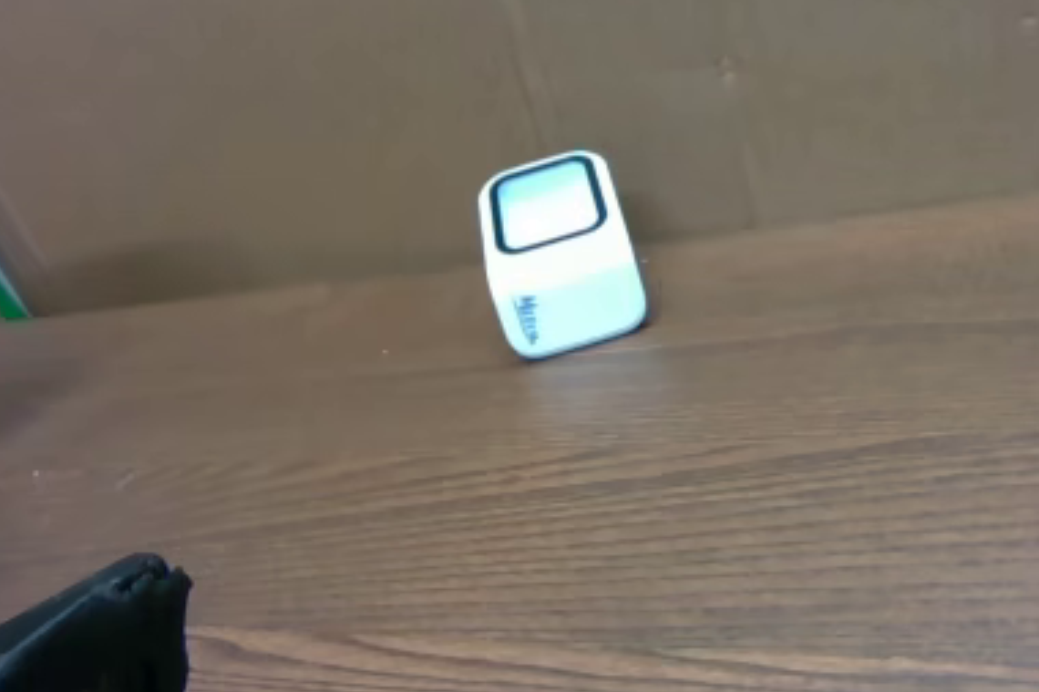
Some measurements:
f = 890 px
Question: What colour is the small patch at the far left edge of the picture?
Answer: Green

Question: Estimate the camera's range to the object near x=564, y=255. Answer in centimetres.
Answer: Roughly 53.4 cm

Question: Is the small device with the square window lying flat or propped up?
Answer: It is propped up, leaning back against the surface behind it.

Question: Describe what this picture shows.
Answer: A small rounded device with a dark-rimmed square window rests on a wood-grain surface against a plain brown backing, with a dark gripper tip in the lower left corner.

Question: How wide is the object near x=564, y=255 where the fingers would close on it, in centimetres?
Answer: Roughly 9.1 cm

